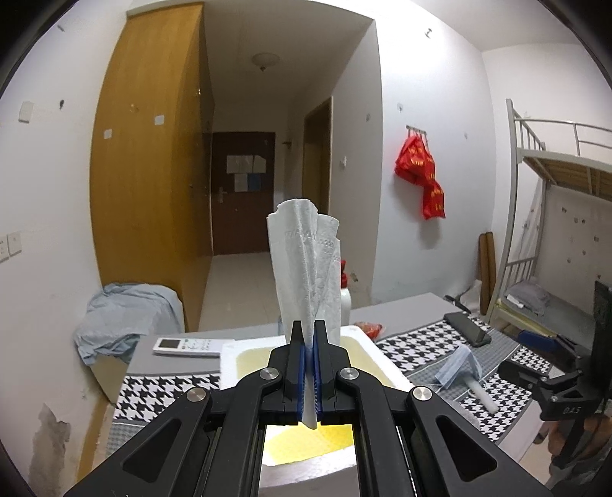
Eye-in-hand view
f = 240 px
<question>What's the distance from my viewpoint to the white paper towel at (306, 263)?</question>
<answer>Estimated at 111 mm.</answer>
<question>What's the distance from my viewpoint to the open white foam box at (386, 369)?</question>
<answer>Estimated at 219 mm.</answer>
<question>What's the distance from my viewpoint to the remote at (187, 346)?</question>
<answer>Estimated at 452 mm.</answer>
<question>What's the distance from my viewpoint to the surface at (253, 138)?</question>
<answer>Estimated at 3397 mm.</answer>
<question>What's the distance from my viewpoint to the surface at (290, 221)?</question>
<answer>Estimated at 112 mm.</answer>
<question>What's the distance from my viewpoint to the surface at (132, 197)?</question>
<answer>Estimated at 1045 mm.</answer>
